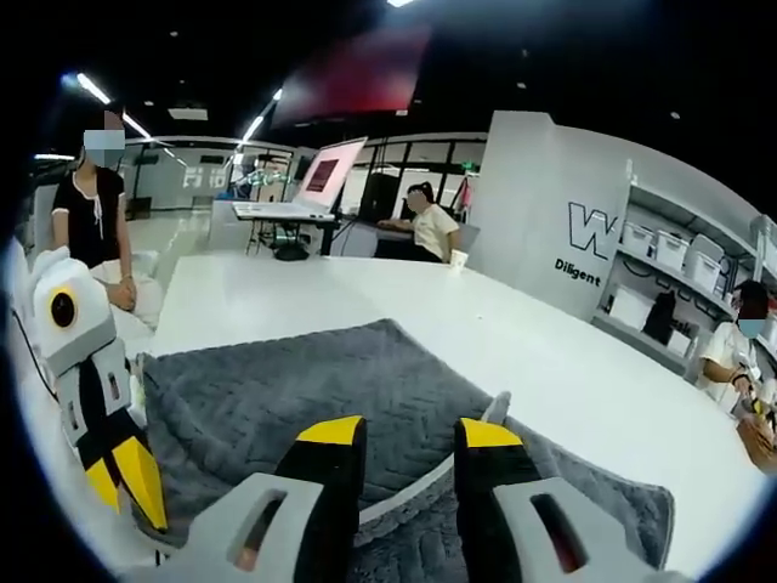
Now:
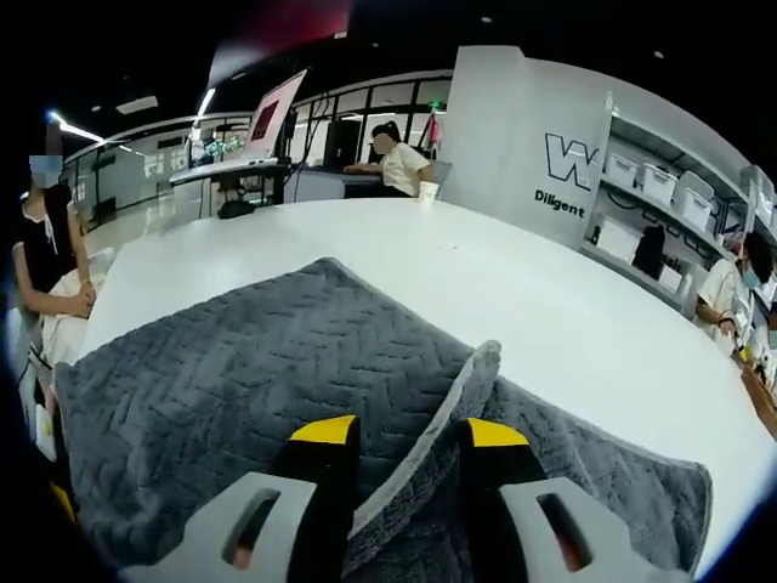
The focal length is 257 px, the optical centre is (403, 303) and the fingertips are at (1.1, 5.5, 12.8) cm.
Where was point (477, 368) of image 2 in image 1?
[493, 406]
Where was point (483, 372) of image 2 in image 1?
[497, 412]
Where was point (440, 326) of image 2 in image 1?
[468, 378]
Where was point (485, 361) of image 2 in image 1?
[499, 404]
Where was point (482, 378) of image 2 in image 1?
[496, 416]
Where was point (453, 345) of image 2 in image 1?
[479, 393]
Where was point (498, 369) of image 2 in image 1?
[507, 411]
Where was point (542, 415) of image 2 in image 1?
[534, 441]
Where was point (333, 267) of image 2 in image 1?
[392, 327]
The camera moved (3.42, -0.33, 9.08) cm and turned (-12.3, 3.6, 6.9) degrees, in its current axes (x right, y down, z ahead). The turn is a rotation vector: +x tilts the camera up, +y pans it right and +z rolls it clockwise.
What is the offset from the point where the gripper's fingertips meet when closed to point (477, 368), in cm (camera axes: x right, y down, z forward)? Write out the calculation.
Same point in image 1: (493, 406)
Lens distortion: too large to triangulate
Depth ≈ 15.0 cm
Right of the camera ≈ 4.6 cm
Down from the camera ≈ 4.0 cm
From the fingertips = (right, down, depth) − fingertips = (4.6, 4.0, 15.0) − (1.1, 5.5, 12.8) = (3.5, -1.5, 2.2) cm
Between the fingers? no
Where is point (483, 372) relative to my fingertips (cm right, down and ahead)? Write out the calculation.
Same point in image 1: (497, 412)
Lens distortion: too large to triangulate
Depth ≈ 15.3 cm
Right of the camera ≈ 5.1 cm
Down from the camera ≈ 4.3 cm
From the fingertips = (right, down, depth) − fingertips = (5.1, 4.3, 15.3) − (1.1, 5.5, 12.8) = (4.0, -1.2, 2.5) cm
Between the fingers? no
